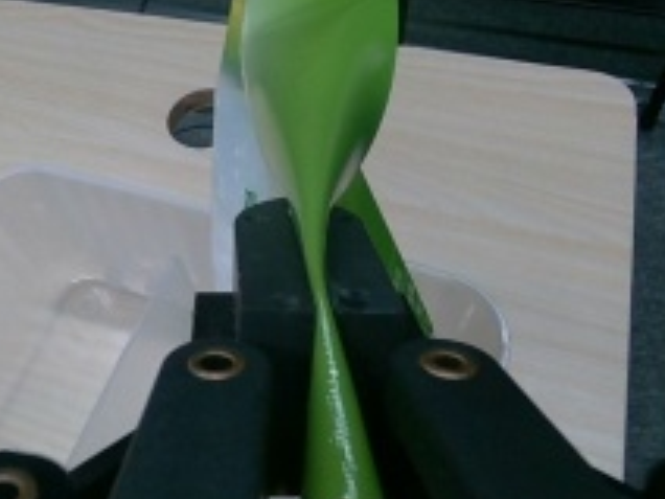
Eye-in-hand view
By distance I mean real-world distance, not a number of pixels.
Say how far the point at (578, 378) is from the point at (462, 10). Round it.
Straight line: 119 cm.
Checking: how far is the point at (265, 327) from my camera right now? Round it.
I'd say 8 cm.
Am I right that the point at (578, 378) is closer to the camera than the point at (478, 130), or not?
Yes.
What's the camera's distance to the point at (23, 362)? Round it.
35 cm, roughly.
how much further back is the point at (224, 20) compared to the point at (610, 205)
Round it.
That's about 102 cm.
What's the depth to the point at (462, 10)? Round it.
140 cm from the camera.
